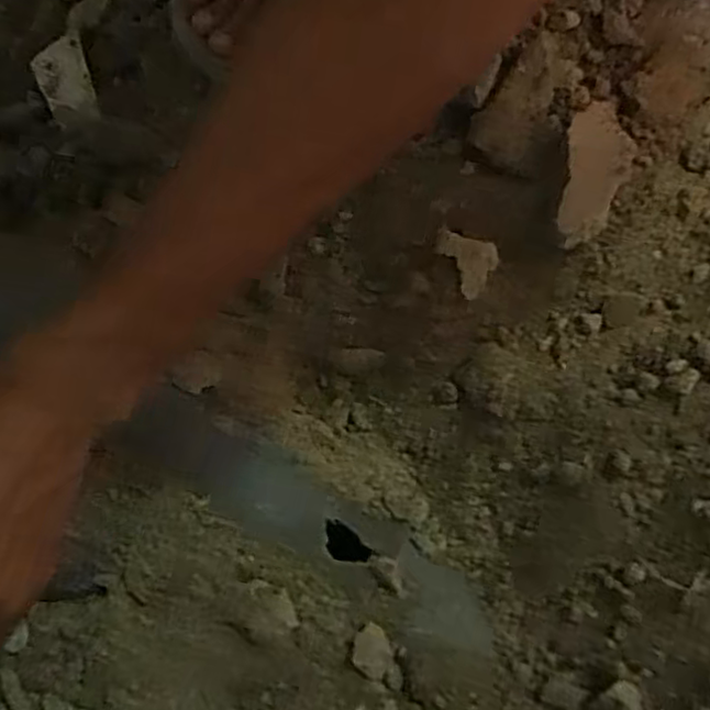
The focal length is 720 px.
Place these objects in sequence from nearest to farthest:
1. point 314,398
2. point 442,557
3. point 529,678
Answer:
point 529,678
point 442,557
point 314,398

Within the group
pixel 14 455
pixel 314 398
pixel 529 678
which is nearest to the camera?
pixel 14 455

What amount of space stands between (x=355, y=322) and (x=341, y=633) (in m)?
0.17

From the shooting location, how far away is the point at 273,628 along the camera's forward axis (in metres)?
0.35

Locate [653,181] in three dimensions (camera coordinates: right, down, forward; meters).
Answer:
(0.155, -0.090, 0.383)

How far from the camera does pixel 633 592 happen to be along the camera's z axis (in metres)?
0.34

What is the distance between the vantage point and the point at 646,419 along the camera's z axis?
13.98 inches

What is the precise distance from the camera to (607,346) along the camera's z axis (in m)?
0.38

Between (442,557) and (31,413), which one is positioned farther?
(442,557)

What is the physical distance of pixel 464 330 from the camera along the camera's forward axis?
1.298 ft

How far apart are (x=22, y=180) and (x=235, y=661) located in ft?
1.09

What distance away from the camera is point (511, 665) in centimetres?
34.1

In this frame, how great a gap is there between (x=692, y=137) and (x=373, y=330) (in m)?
0.21

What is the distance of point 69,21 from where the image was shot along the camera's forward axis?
1.626 ft

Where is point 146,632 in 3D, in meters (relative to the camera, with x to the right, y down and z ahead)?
(-0.101, 0.134, 0.349)

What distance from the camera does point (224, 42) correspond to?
0.44 meters

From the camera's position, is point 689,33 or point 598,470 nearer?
point 598,470

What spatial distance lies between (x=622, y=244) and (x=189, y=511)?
26.2 cm

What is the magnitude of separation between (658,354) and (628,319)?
0.94 inches

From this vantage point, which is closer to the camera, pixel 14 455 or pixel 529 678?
pixel 14 455

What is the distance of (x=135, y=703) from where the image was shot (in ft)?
1.10

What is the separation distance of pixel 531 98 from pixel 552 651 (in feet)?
0.92

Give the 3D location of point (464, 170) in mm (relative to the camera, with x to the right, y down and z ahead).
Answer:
(60, -101, 398)
